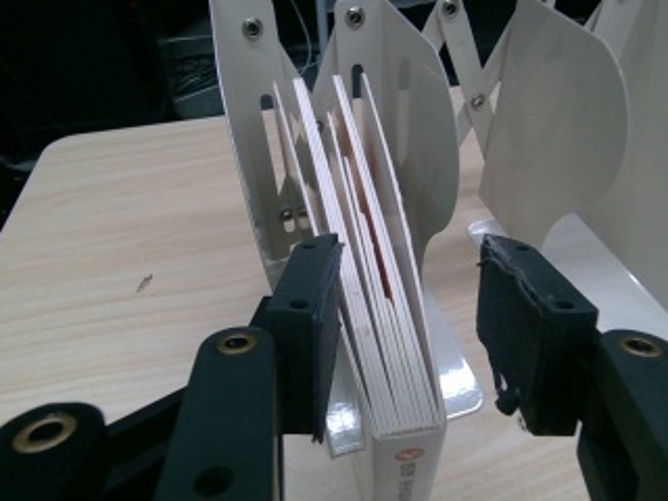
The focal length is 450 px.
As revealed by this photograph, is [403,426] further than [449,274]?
No

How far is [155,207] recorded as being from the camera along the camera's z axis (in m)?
0.362

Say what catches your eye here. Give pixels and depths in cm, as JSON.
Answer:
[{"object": "book", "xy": [389, 345], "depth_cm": 9.9}, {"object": "rack", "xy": [556, 136], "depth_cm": 21.7}]

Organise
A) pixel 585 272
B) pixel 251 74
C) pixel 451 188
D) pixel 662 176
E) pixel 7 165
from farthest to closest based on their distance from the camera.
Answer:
pixel 7 165 > pixel 585 272 > pixel 662 176 > pixel 251 74 > pixel 451 188

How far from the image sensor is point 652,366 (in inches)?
2.38

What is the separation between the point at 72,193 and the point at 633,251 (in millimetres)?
418

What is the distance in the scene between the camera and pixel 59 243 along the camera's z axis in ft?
1.111

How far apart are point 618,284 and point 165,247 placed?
0.305 metres

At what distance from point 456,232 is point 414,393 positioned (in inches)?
9.33

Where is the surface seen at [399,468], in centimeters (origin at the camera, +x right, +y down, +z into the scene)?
(1.5, 4.9, 10.0)

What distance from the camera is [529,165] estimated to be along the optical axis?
0.246m

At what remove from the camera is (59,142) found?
1.446ft

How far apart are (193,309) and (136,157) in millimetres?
197

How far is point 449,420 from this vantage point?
222 mm

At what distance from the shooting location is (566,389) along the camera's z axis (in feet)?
0.244

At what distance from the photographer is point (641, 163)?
25.5 centimetres

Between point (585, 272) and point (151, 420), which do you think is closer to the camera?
point (151, 420)

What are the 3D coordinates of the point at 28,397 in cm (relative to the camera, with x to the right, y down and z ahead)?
(-16.1, 7.8, 25.2)
